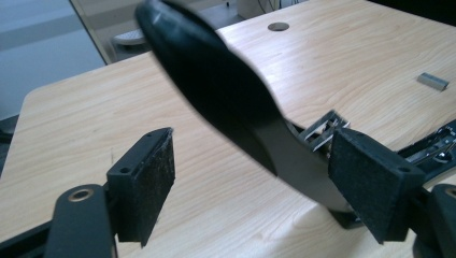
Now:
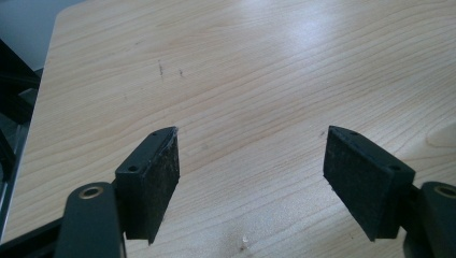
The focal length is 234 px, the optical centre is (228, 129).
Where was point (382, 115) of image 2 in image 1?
[269, 201]
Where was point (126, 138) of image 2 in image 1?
hidden
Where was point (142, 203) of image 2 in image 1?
on the gripper
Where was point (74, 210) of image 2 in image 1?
on the gripper
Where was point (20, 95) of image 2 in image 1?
out of view
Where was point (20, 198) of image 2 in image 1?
out of view
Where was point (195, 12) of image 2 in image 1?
[146, 101]
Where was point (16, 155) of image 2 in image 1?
out of view
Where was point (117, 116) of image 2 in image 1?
hidden
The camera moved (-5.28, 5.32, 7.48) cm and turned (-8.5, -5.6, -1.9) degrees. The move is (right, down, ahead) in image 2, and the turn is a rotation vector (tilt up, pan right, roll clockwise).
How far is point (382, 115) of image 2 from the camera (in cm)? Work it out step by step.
Match in image 1: (269, 201)
Lens distortion: small
Without the rotation = (269, 201) rotated by (8.5, 5.6, 1.9) degrees = (289, 167)
Shift in x = 289 - 382 = -93 px
Pixels from centre = 289 - 228 = 61 px
Depth = (focal length * move right - pixels from centre * move ahead) / shift = (234 * (-5.28) - 61 * 7.48) / (-93) = (-1235.52 - 456.28) / (-93) = -1691.8 / (-93) = 18.2 cm
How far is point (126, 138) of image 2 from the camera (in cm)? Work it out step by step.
Match in image 1: hidden, so can't triangulate
Estimated depth ≈ 21.5 cm
